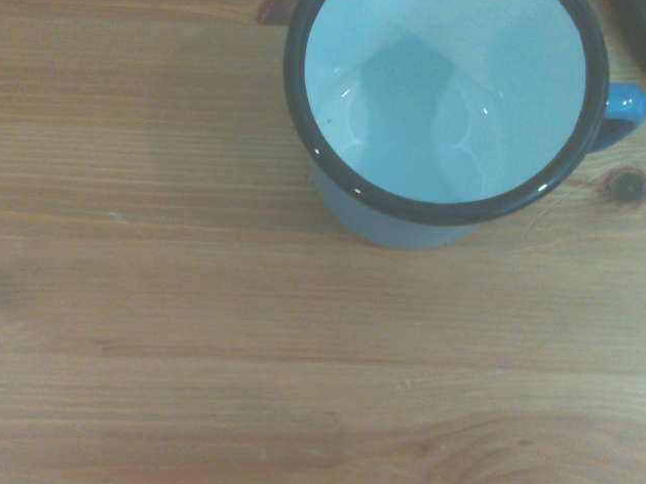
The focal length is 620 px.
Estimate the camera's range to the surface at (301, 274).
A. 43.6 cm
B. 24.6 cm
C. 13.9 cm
B.
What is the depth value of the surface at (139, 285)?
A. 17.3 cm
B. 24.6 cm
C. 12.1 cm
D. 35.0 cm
B.
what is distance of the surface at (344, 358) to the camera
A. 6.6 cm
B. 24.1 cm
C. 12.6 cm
B.
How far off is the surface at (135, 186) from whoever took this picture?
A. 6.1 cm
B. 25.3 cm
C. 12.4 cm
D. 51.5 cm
B.
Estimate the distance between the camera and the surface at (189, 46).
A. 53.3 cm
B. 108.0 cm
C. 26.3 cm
C.
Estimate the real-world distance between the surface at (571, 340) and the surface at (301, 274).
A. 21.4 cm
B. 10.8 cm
B.
